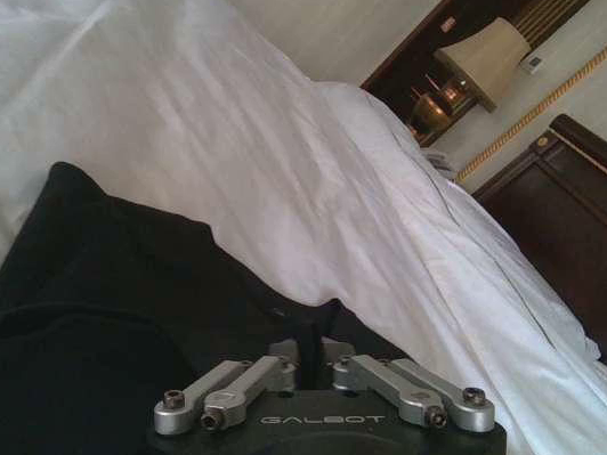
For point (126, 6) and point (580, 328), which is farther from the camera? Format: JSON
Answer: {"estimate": "point (580, 328)"}
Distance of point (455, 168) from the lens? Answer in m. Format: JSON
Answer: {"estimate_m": 2.506}
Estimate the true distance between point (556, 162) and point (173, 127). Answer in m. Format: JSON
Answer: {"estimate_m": 2.020}
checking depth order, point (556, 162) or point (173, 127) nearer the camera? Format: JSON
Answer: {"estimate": "point (173, 127)"}
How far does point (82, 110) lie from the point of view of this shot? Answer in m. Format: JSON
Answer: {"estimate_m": 0.357}
